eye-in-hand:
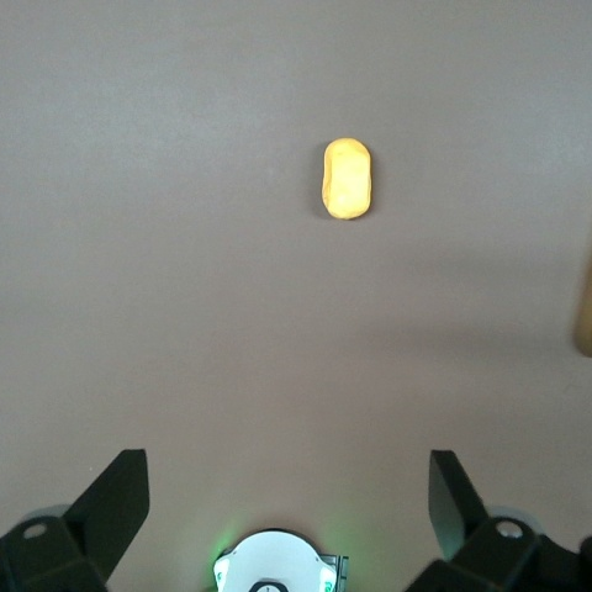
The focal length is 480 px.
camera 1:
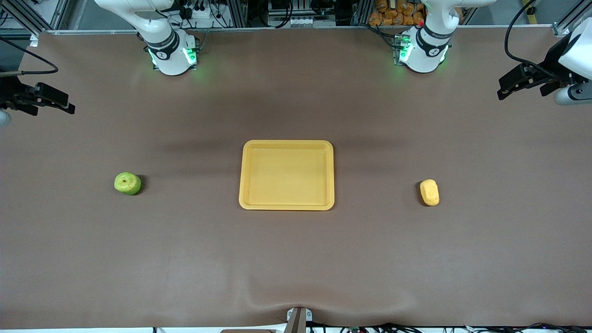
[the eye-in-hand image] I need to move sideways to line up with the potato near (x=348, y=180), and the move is four centimetres to the right.
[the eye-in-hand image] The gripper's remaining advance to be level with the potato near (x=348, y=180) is forty centimetres.
